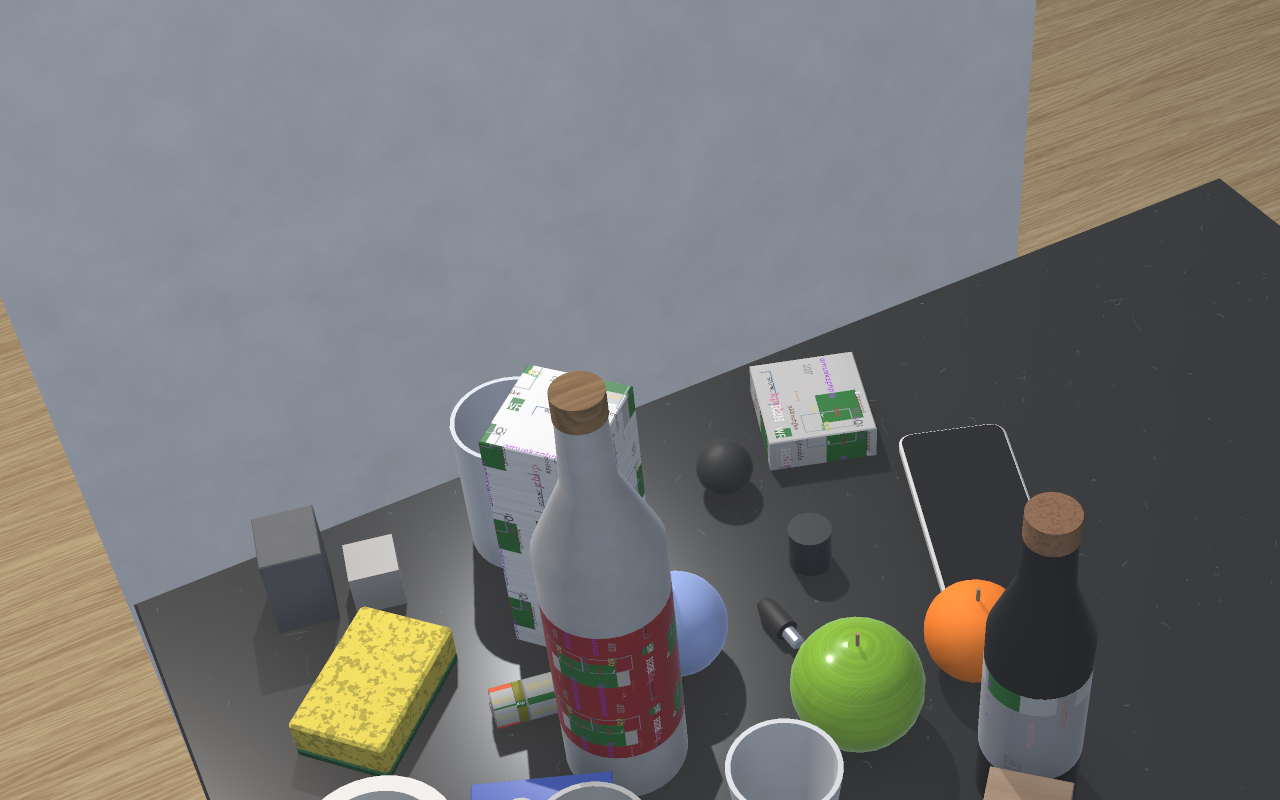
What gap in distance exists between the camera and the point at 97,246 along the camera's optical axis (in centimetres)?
140.7

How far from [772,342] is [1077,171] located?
39.74 inches

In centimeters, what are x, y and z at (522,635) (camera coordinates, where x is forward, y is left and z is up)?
(121.0, 7.7, -15.4)

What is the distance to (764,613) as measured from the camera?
1.199 metres

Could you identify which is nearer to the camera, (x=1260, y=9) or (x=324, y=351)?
(x=324, y=351)

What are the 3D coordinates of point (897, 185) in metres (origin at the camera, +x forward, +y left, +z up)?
(1.752, -0.244, 0.203)

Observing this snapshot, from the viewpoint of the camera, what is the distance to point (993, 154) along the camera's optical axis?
1785 millimetres

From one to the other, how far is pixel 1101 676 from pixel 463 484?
0.429 m

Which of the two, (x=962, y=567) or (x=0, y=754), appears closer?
(x=962, y=567)

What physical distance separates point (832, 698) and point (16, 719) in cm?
128.9

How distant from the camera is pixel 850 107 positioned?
1665 mm

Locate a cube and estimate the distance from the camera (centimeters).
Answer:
[374,573], 122.2 centimeters

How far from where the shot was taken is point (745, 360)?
5.922 feet

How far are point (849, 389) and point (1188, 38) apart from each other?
1.781 m

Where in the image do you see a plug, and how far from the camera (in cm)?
(779, 622), 118.9 cm

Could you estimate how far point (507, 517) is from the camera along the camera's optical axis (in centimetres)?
113.0

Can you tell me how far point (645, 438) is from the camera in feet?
4.407

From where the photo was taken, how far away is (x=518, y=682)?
3.799 ft

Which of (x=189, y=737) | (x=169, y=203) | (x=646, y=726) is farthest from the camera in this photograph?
(x=169, y=203)
